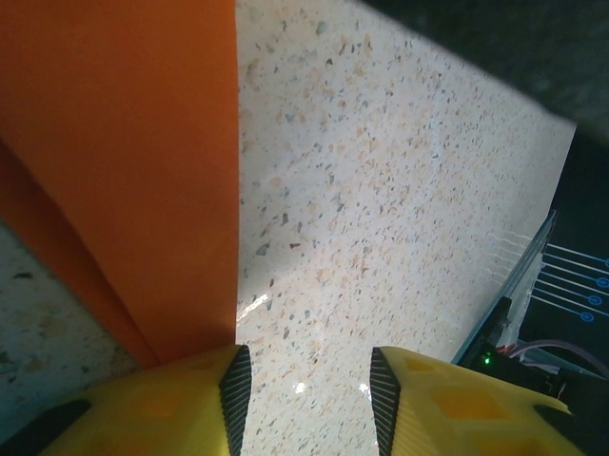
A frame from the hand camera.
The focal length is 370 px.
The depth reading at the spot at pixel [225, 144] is 0.07m.
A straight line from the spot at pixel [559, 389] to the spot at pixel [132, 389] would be 0.39m long.
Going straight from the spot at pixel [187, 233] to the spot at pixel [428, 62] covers 0.10m.
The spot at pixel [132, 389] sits 0.07m from the camera.
